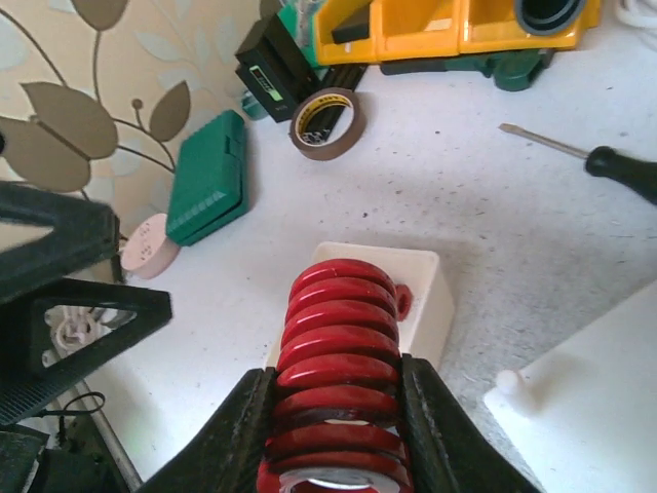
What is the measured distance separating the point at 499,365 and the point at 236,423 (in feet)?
0.865

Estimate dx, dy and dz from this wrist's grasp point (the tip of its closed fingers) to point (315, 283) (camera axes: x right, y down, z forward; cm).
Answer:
(-0.3, -2.3, 0.6)

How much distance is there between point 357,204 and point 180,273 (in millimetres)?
275

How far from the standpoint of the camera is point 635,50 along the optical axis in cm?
36.2

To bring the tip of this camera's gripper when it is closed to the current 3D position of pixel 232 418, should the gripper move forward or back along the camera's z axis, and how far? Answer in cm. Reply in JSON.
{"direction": "back", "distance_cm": 2.9}

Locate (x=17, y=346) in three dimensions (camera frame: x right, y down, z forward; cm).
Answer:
(-12.7, 4.2, 16.3)

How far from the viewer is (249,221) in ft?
1.747

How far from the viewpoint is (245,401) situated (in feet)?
0.239

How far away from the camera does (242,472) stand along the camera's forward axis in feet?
0.209

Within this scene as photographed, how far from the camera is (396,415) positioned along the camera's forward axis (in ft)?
0.257

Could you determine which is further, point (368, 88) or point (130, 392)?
point (368, 88)

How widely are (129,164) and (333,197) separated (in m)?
0.387

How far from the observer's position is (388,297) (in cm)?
10.1

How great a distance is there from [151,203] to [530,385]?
641mm

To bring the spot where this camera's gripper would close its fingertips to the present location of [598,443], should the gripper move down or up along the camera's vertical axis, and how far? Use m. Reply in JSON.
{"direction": "down", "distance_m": 0.079}

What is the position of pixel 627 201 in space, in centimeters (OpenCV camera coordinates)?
(22.7, -3.2, 29.6)

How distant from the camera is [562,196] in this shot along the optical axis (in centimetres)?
32.5

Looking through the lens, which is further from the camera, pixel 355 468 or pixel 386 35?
pixel 386 35

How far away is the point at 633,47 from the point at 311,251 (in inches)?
14.28

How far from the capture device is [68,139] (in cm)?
58.6

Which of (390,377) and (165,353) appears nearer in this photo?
(390,377)

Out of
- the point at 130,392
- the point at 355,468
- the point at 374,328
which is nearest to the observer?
the point at 355,468

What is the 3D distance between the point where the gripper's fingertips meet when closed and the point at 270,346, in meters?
0.317

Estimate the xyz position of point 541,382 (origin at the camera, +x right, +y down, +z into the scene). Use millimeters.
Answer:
(144, 92, 263)

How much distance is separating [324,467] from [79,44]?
2.257 ft

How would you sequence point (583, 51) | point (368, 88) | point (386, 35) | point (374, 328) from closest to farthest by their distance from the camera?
point (374, 328) → point (583, 51) → point (386, 35) → point (368, 88)

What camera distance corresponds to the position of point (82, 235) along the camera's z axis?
11.2 centimetres
